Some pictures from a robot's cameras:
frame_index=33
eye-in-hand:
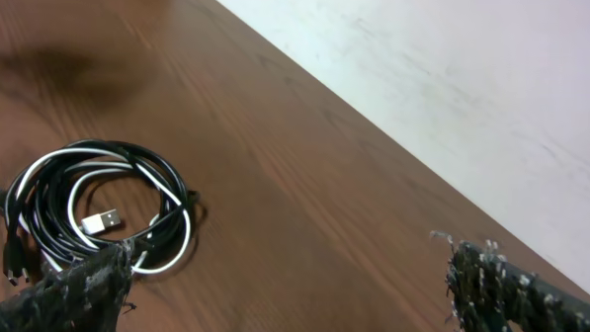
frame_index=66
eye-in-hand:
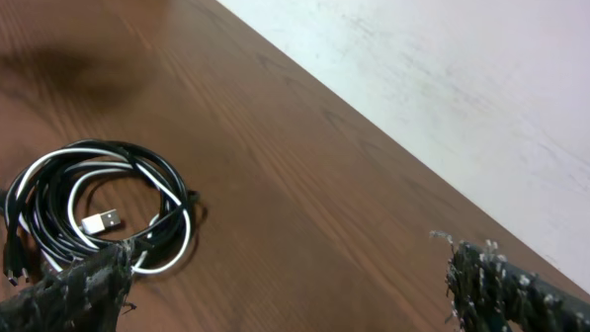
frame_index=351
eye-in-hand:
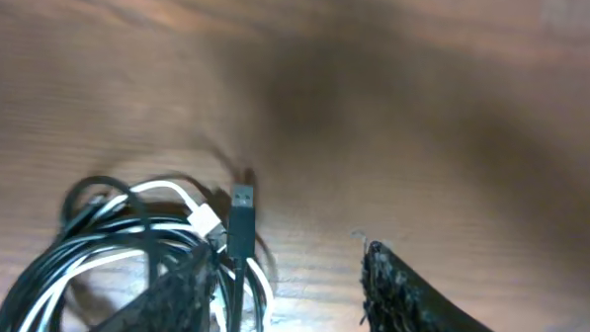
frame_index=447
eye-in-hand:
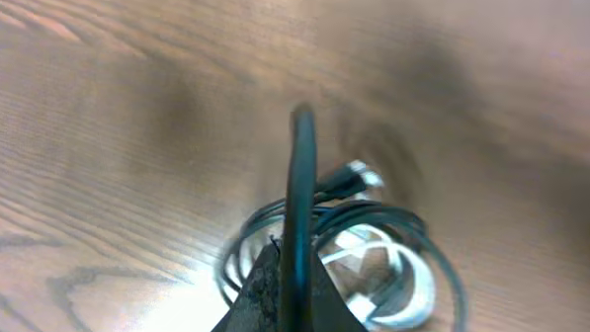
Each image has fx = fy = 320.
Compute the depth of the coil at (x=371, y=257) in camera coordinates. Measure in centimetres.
26.3

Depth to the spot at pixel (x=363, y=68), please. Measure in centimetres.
29.4

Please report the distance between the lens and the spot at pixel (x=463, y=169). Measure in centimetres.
27.7

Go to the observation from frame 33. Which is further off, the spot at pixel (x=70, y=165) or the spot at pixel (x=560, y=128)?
spot at pixel (x=560, y=128)

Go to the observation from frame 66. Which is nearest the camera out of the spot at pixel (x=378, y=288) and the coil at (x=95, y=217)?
coil at (x=95, y=217)

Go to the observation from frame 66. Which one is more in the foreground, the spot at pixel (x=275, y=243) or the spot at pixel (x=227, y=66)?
spot at pixel (x=275, y=243)

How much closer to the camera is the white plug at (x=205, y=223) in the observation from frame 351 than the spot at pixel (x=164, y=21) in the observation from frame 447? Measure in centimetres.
12.5

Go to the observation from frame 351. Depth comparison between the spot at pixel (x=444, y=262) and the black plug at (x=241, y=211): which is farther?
spot at pixel (x=444, y=262)

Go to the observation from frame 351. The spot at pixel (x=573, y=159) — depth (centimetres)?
23.9

